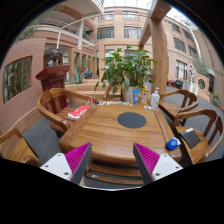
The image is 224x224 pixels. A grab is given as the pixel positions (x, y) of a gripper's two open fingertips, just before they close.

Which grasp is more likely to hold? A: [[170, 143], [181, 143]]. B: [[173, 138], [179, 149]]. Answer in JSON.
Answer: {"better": "B", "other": "finger_hits_object"}

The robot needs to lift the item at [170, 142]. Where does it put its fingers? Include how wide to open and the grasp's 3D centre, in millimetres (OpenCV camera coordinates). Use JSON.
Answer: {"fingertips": [[166, 141], [174, 151]], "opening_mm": 85, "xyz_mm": [307, 183, 359]}

